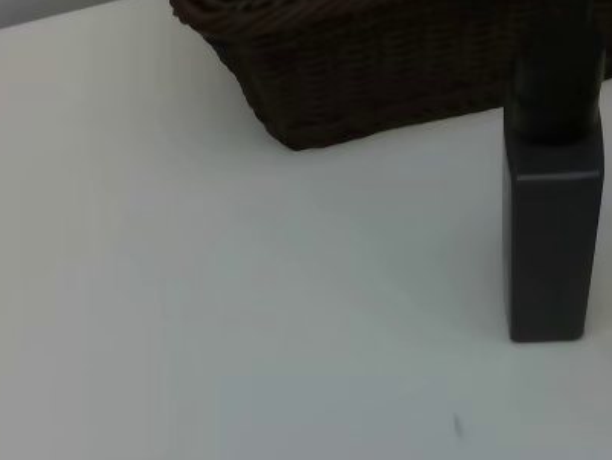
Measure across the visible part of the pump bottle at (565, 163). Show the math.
True size ≈ 3.5 cm
Opposite edges: (507, 163), (603, 163)
Size in pixels = 603 - 507 = 96 px
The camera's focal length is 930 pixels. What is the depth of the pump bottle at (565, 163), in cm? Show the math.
Depth = focal length × true size / size in pixels = 930 × 3.5 / 96 = 33.9 cm
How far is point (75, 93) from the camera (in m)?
0.563
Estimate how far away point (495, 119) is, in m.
0.514
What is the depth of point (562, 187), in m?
0.344
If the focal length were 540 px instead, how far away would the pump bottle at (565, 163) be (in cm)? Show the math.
Depth = focal length × true size / size in pixels = 540 × 3.5 / 96 = 19.7 cm
